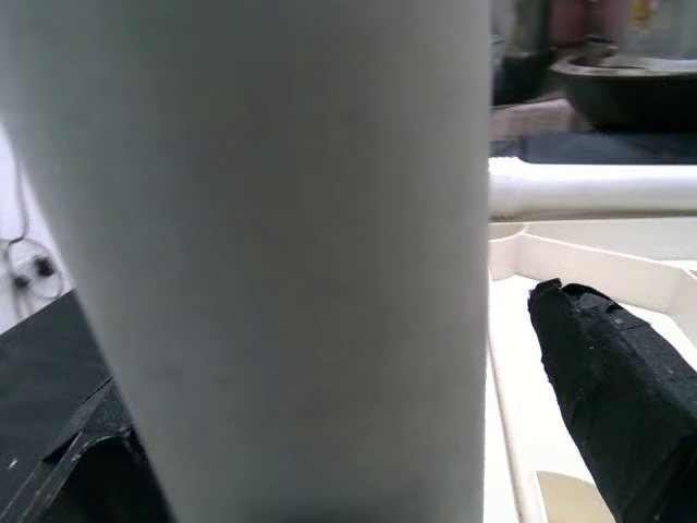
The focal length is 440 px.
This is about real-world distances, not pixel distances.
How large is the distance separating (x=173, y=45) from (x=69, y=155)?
17 mm

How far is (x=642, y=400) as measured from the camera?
0.064 m

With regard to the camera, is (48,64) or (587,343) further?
(587,343)

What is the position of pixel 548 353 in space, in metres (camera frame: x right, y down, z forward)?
(0.041, 0.020, 0.090)

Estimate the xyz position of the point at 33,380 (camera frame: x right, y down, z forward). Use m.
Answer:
(-0.185, 0.072, 0.259)

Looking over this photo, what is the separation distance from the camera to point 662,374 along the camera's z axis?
0.063 metres

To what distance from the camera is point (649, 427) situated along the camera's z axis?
63 millimetres

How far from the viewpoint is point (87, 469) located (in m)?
0.060

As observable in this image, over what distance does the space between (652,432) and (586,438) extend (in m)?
0.015

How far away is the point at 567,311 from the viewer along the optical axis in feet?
0.273

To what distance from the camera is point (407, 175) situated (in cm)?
4.8

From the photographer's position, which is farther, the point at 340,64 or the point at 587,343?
the point at 587,343

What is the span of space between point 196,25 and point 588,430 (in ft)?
0.270

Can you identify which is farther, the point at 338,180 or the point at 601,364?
the point at 601,364

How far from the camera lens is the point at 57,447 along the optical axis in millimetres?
61

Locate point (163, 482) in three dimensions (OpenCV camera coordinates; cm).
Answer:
(-2.9, 3.5, 6.9)

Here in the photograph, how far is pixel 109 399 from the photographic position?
6.7 cm

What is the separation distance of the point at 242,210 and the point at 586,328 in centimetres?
6.3

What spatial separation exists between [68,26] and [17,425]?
10.26 inches

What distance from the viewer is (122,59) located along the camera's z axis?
4.3 cm

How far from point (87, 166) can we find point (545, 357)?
86 mm
